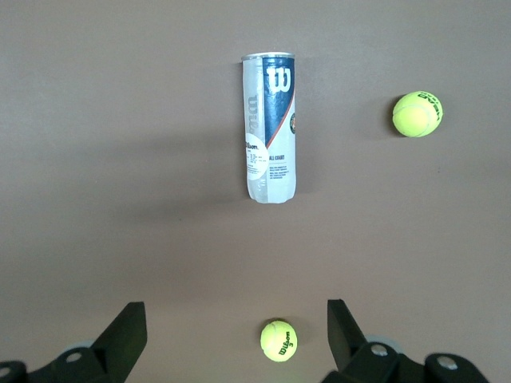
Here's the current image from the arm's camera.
The overall length of the can at (268, 72) works out to 8 inches.
The can at (268, 72) lies at roughly 16 inches from the camera.
The real width of the can at (268, 72) is roughly 3 inches.
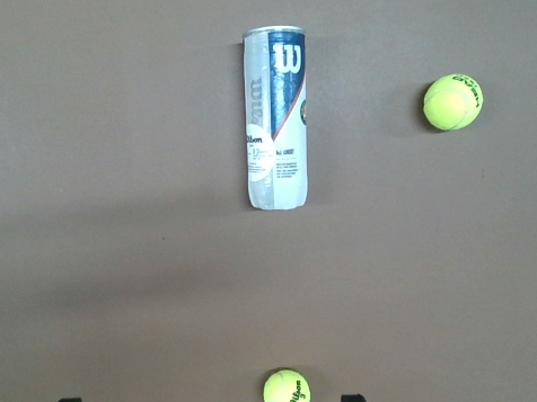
The can at (275, 90) lies at roughly 20 inches from the camera.
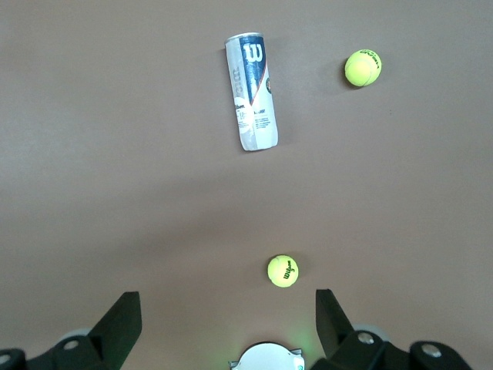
The can at (245, 49) lies at roughly 21 inches from the camera.
